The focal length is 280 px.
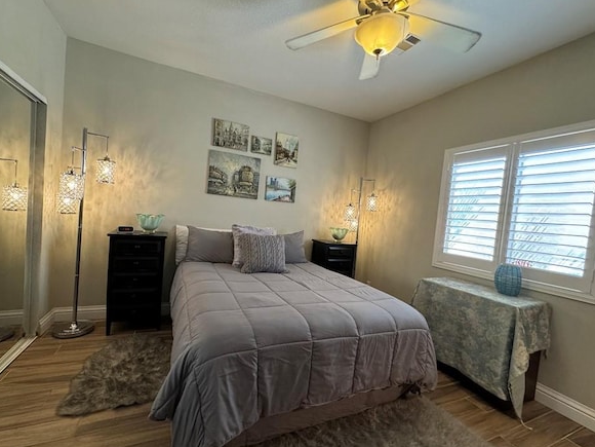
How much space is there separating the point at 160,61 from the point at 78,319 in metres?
2.78

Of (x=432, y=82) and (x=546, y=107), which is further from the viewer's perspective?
(x=432, y=82)

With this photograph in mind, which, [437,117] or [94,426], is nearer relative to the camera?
[94,426]

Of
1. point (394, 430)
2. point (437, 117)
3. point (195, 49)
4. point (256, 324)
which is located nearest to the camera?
point (256, 324)

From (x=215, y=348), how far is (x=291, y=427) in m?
0.74

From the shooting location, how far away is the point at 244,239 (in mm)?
2664

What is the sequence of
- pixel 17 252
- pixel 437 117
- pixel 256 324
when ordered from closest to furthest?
pixel 256 324 < pixel 17 252 < pixel 437 117

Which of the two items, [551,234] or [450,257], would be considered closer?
[551,234]

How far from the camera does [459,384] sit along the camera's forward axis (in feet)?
7.34

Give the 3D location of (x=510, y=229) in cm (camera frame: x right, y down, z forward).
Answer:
(181, 6, 241)

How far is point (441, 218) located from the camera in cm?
302

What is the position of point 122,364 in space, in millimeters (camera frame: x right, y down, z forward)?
(-1315, 1056, 2008)

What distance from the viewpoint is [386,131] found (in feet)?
12.8

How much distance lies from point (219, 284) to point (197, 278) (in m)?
0.22

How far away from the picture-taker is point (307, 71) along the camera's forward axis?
9.31 ft

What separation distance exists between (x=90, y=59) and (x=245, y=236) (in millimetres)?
2294

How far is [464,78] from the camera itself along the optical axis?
2773mm

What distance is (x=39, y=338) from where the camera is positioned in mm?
2270

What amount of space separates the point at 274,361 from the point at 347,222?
116 inches

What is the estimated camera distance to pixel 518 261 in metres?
2.34

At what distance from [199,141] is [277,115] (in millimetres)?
1047

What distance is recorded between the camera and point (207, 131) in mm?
3168

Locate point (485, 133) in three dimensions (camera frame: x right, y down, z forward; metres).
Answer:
(1.77, -0.85, 2.67)
